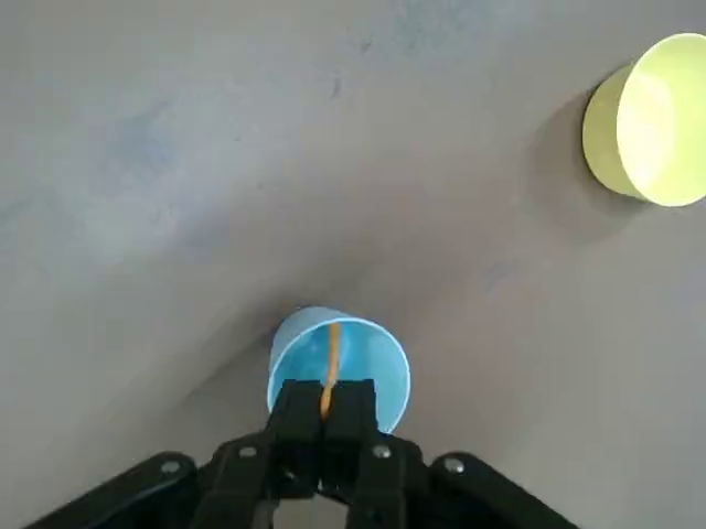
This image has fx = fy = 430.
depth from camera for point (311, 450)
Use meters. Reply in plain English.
Point (311, 450) has a depth from the camera of 0.107 meters.
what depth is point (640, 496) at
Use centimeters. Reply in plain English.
The camera sees point (640, 496) at a depth of 41.1 centimeters.
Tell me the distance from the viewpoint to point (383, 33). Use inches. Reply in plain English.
Seen from the camera, point (383, 33) lies at a depth of 11.0 inches.
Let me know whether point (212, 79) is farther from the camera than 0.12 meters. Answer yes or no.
Yes.
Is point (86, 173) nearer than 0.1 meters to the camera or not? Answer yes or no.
No.
